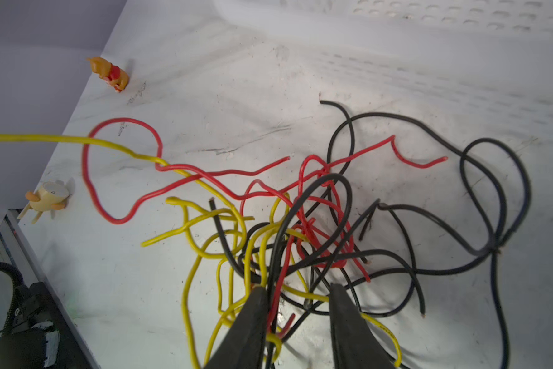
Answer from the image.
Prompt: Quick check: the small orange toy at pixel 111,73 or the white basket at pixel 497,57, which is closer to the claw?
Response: The white basket sits closer.

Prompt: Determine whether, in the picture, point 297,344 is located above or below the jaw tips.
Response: Point 297,344 appears below the jaw tips in the picture.

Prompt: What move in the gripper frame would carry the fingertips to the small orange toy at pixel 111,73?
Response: It's 28.2 cm left, 7.4 cm up and 29.9 cm forward in the gripper's frame.

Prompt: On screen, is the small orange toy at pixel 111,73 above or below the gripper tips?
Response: The small orange toy at pixel 111,73 appears above the gripper tips in the image.

